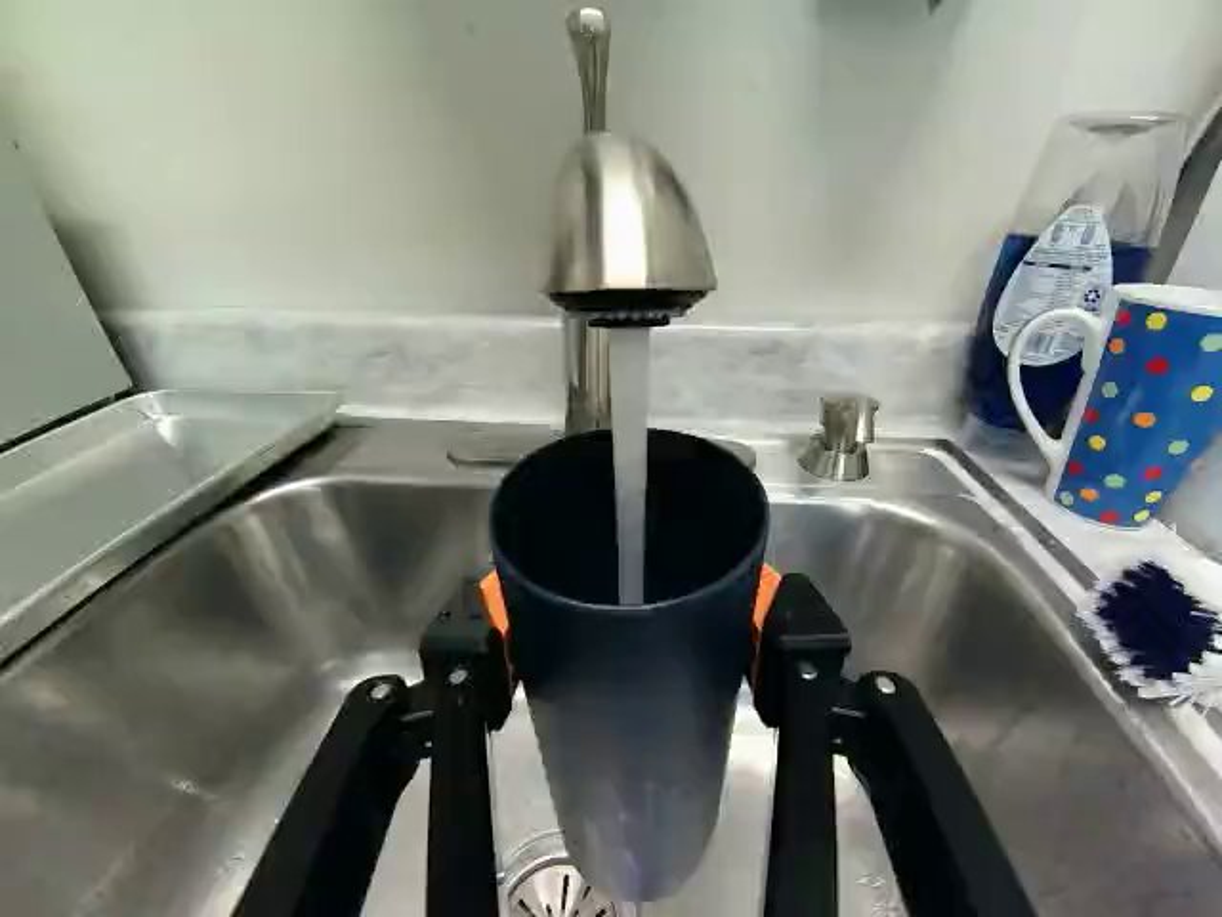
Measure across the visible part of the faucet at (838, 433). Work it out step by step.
Actual span ≈ 6.5 cm
Edges: (831, 478), (845, 395)
Apparent span = √((845 − 831)² + (478 − 395)²) = 84 px
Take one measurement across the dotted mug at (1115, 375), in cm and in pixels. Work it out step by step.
Actual span ≈ 15.4 cm
Edges: (1115, 287), (1115, 526)
Apparent span = 526 − 287 = 239 px
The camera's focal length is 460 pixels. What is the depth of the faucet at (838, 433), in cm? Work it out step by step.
Depth = focal length × actual span ÷ apparent span = 460 × 6.5 ÷ 84 = 35.6 cm
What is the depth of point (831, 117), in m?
0.346
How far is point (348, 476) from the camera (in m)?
0.373
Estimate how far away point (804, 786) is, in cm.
9.5
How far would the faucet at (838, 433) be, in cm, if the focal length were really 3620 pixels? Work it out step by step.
Depth = focal length × actual span ÷ apparent span = 3620 × 6.5 ÷ 84 = 280.1 cm
